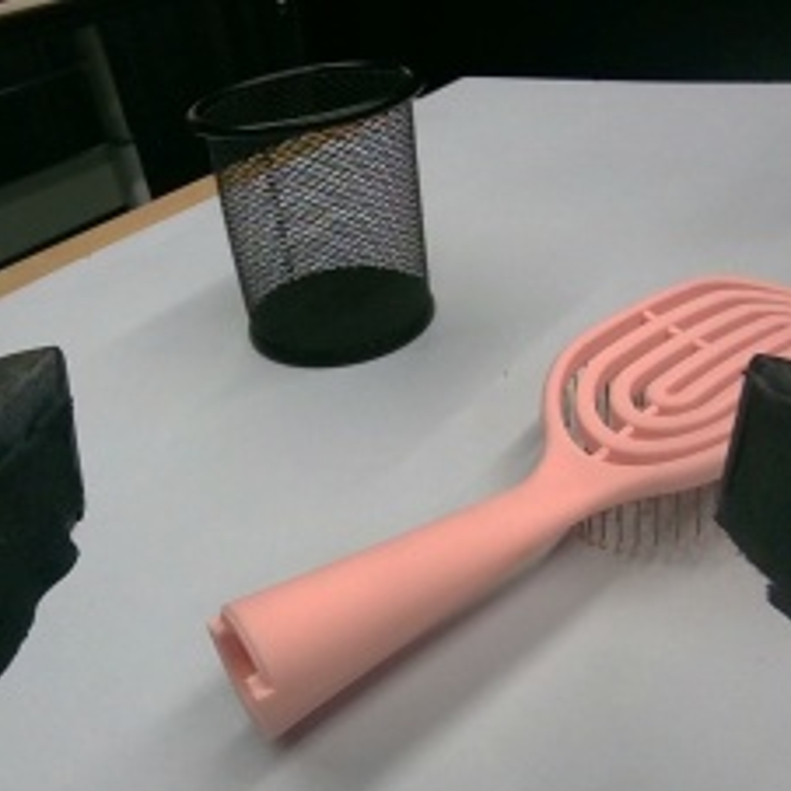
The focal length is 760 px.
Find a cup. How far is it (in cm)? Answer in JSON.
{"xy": [306, 127], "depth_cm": 25.6}
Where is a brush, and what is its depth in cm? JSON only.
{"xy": [649, 376], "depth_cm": 22.1}
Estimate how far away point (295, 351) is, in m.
0.318
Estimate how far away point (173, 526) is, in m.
0.249
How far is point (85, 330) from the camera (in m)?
0.378
